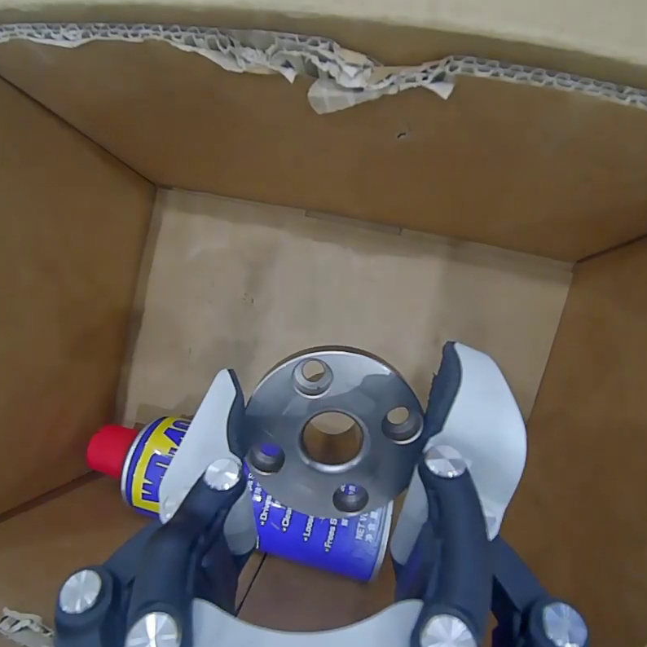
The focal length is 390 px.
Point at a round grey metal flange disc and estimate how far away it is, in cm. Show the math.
Position in the image: (358, 385)
Edges: (334, 349), (334, 517)
Size in the image = 517 - 349 = 168 px
Actual size ≈ 5.0 cm
Distance from the camera = focal length · actual size / size in the image = 390 · 5.0 / 168 = 11.6 cm
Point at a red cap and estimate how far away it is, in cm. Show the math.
Position in the image: (108, 448)
Edges: (100, 472), (118, 424)
Size in the image = √((118 - 100)² + (472 - 424)²) = 51 px
Actual size ≈ 3.2 cm
Distance from the camera = focal length · actual size / size in the image = 390 · 3.2 / 51 = 24.5 cm
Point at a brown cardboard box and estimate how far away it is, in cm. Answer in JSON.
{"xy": [116, 215], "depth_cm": 24.0}
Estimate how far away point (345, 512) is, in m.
0.116
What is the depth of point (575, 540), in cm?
16.5
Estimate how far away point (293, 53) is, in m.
0.113
